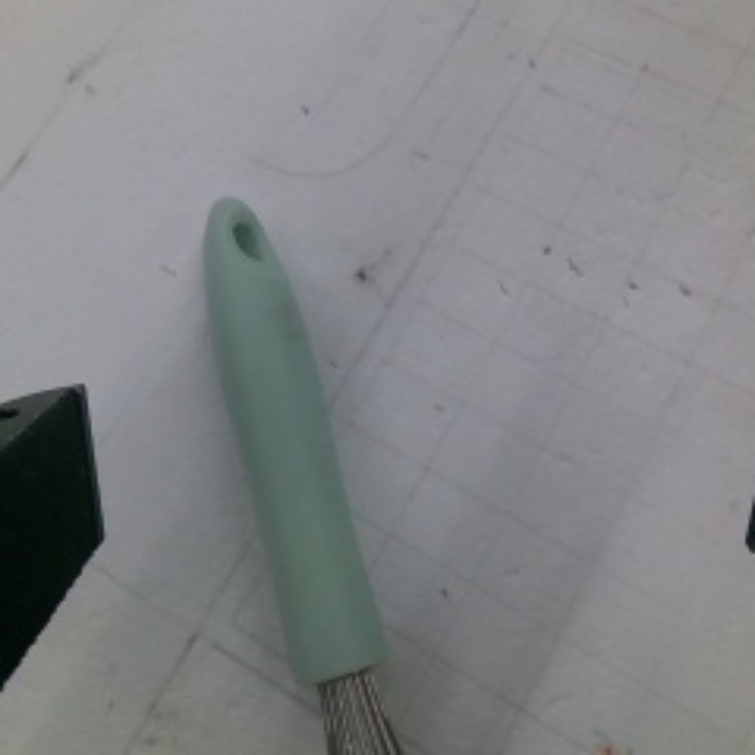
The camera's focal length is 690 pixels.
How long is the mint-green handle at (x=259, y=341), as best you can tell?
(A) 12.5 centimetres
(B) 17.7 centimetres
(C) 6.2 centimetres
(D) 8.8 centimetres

A

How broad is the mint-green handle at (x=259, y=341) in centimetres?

2.2 centimetres

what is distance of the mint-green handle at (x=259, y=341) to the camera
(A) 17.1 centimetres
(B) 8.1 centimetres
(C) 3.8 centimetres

A

